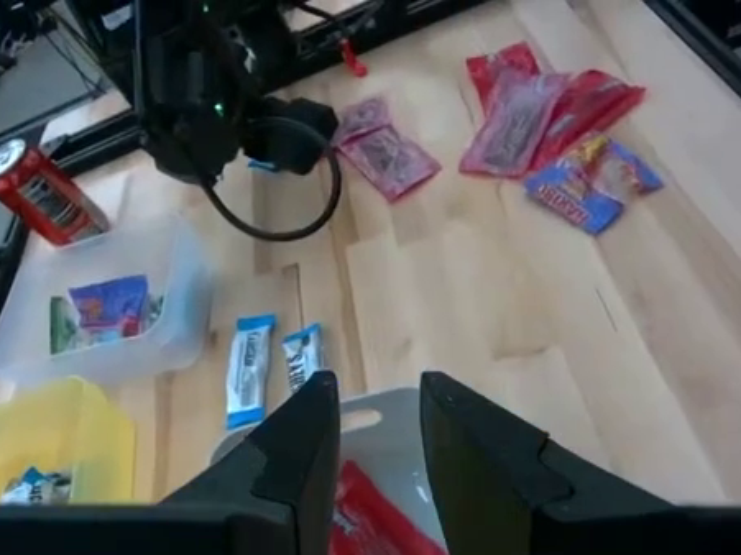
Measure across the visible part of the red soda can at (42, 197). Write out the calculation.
True span ≈ 6.2 cm
Opposite edges: (22, 219), (64, 175)
Apparent span = sqrt((64 - 22)^2 + (219 - 175)^2) = 61 px
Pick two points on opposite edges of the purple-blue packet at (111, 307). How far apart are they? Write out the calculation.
True span ≈ 4.5 cm
Opposite edges: (107, 282), (116, 329)
Apparent span = sqrt((116 - 107)^2 + (329 - 282)^2) = 48 px
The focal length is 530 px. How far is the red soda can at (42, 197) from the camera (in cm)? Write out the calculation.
Depth = focal length * true span / apparent span = 530 * 6.2 / 61 = 53.9 cm
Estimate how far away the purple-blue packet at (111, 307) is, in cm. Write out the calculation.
Depth = focal length * true span / apparent span = 530 * 4.5 / 48 = 49.7 cm
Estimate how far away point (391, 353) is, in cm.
38.3
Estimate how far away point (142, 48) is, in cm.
33.2
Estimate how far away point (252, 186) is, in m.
0.551
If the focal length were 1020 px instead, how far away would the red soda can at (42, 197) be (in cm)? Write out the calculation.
Depth = focal length * true span / apparent span = 1020 * 6.2 / 61 = 103.7 cm
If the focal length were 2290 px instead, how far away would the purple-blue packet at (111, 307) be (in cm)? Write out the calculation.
Depth = focal length * true span / apparent span = 2290 * 4.5 / 48 = 214.7 cm
